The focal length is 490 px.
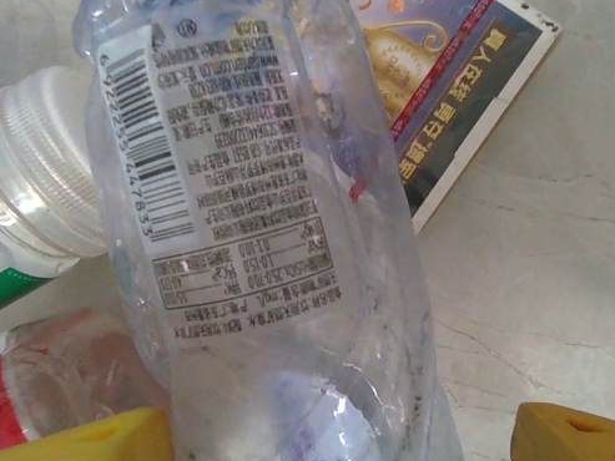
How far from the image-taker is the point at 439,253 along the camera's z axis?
133 mm

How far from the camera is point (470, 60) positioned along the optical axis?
11.2 centimetres

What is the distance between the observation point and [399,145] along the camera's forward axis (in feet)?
0.377

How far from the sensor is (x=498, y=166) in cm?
13.0

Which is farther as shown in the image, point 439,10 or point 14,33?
point 14,33

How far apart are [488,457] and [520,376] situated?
2.5 cm

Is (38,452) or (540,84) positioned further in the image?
(540,84)

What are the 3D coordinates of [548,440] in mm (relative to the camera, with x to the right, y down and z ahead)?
(39, 34, 75)

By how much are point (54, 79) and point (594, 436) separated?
0.385 ft

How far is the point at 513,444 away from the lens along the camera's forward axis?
90 millimetres

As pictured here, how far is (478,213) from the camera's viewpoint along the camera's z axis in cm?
13.1

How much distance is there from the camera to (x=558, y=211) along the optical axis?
0.128m

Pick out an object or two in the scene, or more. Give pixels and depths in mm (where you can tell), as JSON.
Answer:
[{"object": "flat printed box", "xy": [452, 60], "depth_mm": 113}, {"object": "crumpled clear bottle", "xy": [253, 234]}]

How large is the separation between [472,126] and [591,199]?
4.3cm

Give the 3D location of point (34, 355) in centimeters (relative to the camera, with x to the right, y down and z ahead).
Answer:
(-5.5, 2.6, 10.1)

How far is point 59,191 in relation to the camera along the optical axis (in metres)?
0.102

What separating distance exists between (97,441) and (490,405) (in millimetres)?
102
